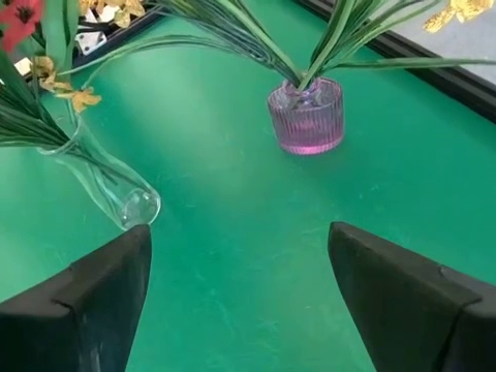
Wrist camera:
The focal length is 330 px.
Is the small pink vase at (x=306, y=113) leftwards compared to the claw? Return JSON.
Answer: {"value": false}
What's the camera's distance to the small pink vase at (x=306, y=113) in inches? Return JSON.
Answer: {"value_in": 12.4}
